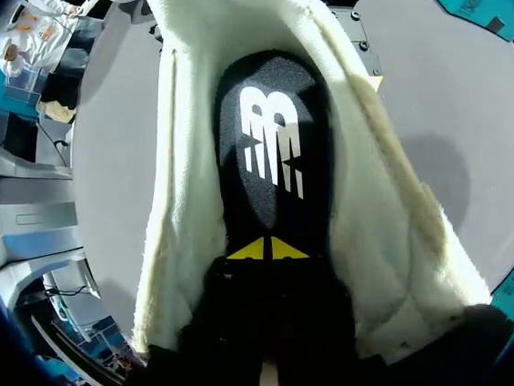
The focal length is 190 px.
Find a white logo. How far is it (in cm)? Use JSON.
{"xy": [257, 125], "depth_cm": 9.6}
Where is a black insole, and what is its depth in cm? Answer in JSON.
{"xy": [273, 132], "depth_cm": 9.5}
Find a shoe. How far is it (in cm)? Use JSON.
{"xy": [260, 187], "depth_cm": 9.8}
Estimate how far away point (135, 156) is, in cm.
16.5
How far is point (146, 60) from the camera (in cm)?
17.2
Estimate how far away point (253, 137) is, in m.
0.096
